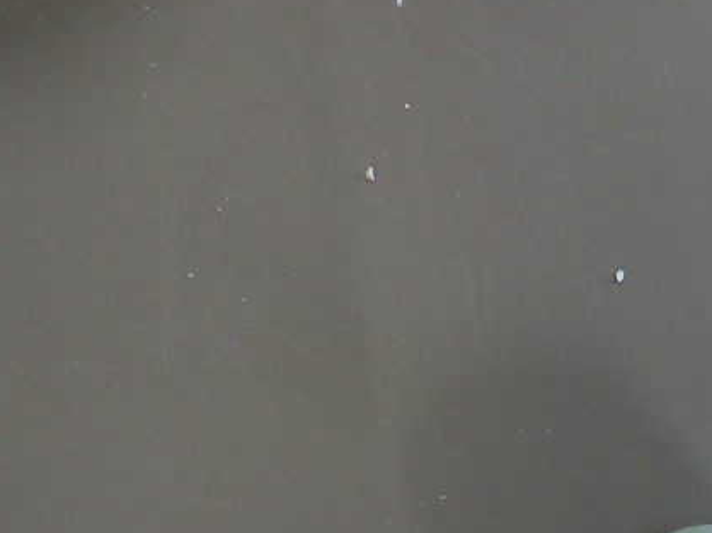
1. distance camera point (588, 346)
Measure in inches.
10.0
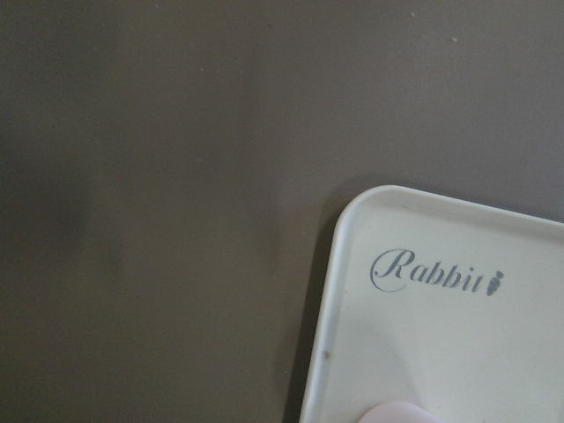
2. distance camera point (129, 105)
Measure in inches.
9.2
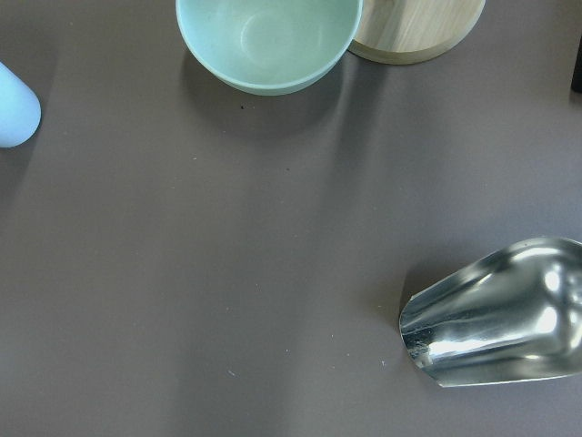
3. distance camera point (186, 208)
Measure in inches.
13.7
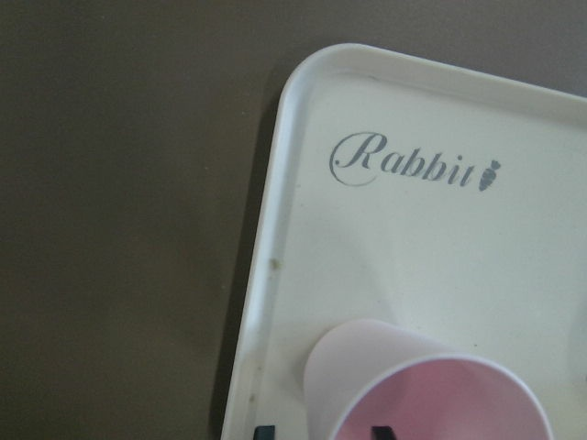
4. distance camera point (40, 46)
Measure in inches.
7.3
